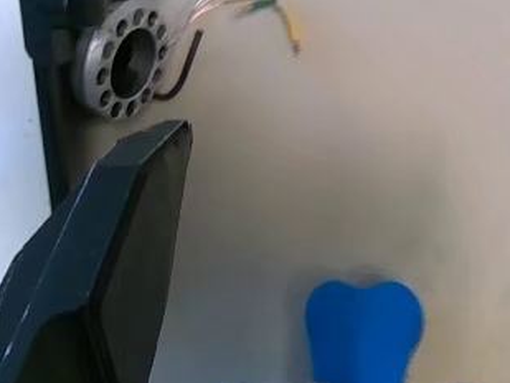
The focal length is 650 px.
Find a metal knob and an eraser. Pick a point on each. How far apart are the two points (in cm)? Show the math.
Metal knob: pixel (127, 56), depth ≈ 20.1 cm
Eraser: pixel (363, 344), depth ≈ 17.1 cm
Offset across the image ≈ 10.6 cm
Depth offset = 20.1 - 17.1 = 3.0 cm
Straight-line distance = sqrt(offset across the image^2 + depth offset^2) = sqrt(10.6^2 + 3.0^2) = 11.0 cm
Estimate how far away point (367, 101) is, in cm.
20.7
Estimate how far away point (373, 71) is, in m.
0.211
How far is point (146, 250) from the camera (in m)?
0.096
